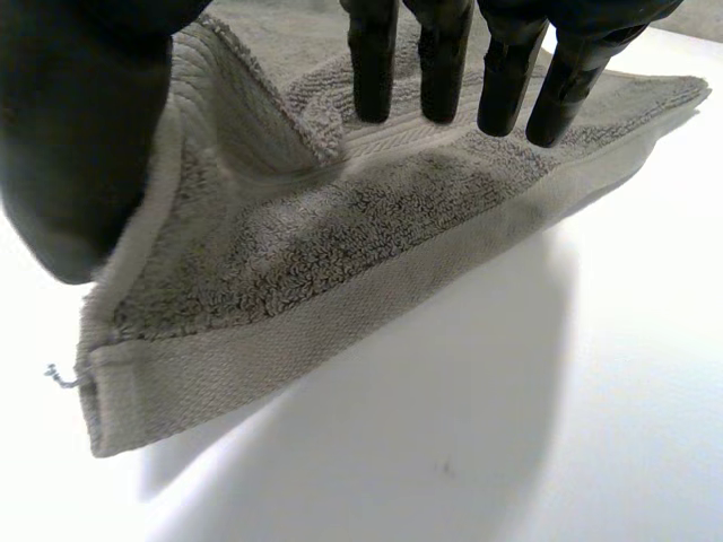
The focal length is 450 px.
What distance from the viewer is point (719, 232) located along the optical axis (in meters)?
0.20

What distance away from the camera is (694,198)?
0.22 m

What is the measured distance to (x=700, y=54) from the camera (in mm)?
490

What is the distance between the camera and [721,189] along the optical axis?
0.23m

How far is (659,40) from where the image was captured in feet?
1.75

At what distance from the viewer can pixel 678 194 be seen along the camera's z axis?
0.22m

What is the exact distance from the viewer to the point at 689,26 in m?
0.58
